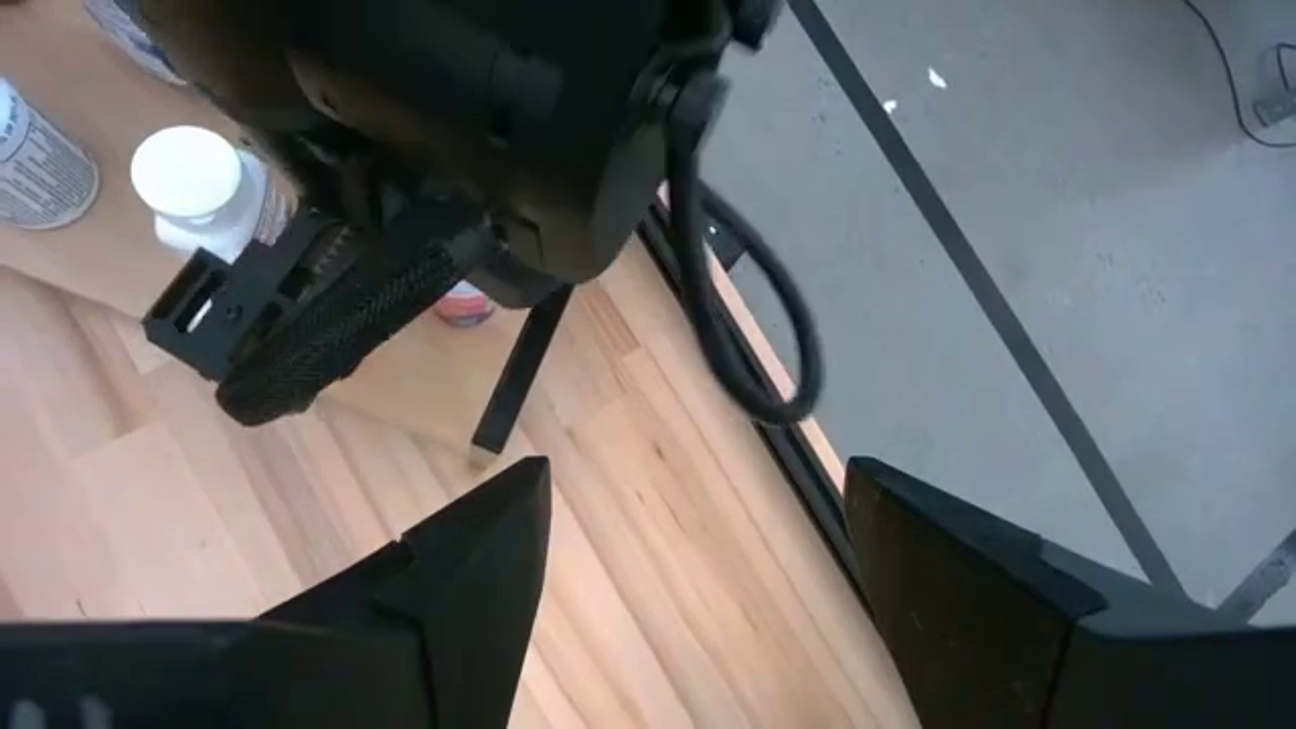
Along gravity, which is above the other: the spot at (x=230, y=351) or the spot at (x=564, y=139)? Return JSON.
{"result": "spot at (x=564, y=139)"}

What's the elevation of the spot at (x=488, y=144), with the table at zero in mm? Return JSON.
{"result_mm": 298}

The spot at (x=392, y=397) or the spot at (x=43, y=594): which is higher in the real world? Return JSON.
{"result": "spot at (x=392, y=397)"}

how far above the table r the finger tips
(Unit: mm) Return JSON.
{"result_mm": 301}

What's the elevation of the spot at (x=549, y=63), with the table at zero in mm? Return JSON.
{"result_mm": 312}

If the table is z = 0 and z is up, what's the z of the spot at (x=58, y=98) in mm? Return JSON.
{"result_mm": 46}

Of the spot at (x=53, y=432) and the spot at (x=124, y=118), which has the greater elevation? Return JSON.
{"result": "spot at (x=124, y=118)"}

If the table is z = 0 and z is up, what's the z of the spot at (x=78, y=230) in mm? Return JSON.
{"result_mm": 45}

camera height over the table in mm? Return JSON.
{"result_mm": 406}

